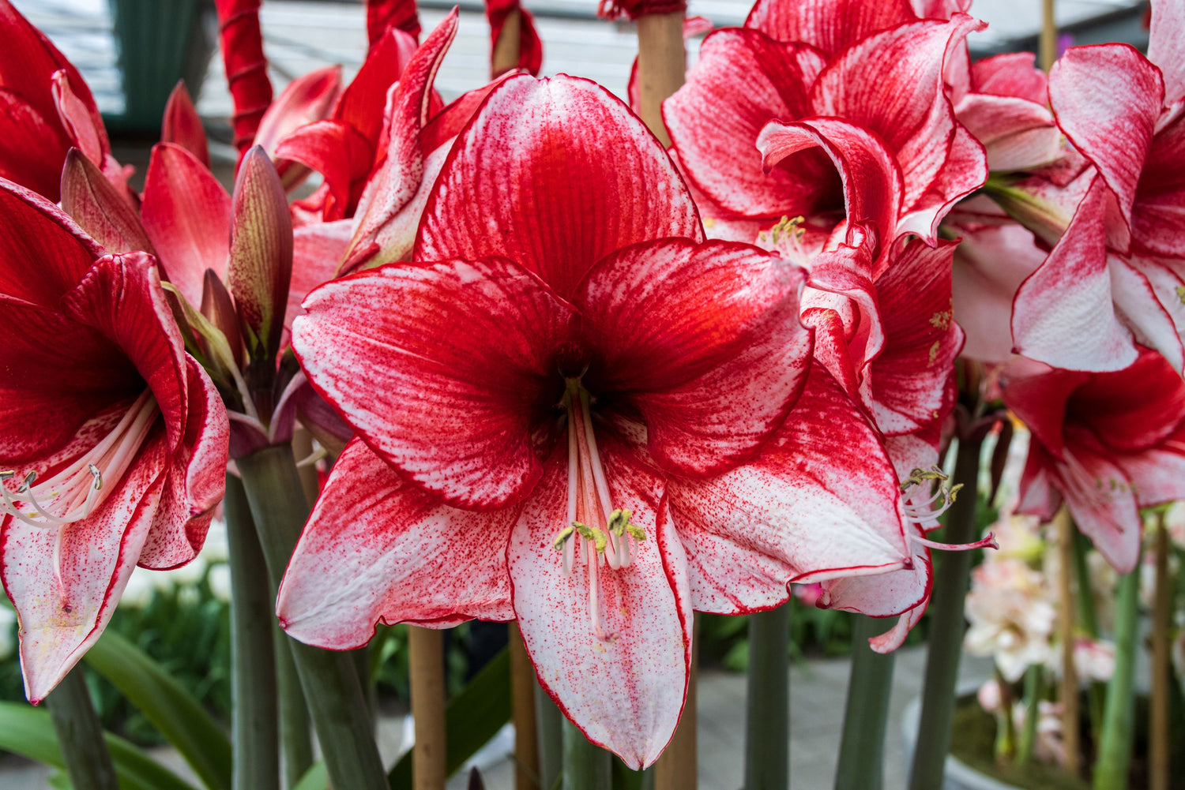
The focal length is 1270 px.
[INFO] camera depth of the thick green stem at (1031, 714): 88.0 cm
[INFO] spatial distance the thick green stem at (1031, 714) to the bamboo stake at (1068, 641): 9.2 cm
[INFO] width of the red-edged petal at (628, 612) in scene: 4.3 cm
[INFO] object width the red and white amaryllis bloom at (577, 422): 15.4 cm
